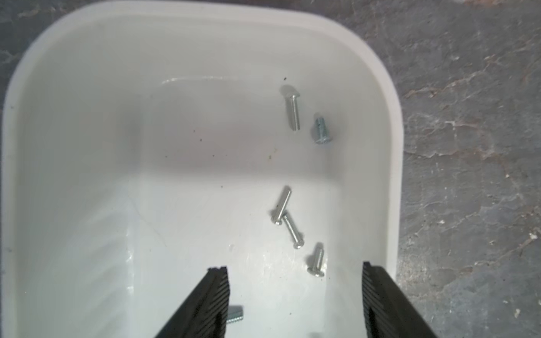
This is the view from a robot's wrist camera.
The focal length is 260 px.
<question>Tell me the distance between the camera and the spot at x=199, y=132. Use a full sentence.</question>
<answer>The spot at x=199, y=132 lies at roughly 17.0 cm from the camera.</answer>
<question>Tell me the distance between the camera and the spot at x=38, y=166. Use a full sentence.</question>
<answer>The spot at x=38, y=166 lies at roughly 11.8 cm from the camera.</answer>
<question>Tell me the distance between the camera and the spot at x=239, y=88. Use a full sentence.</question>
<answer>The spot at x=239, y=88 lies at roughly 16.4 cm from the camera.</answer>
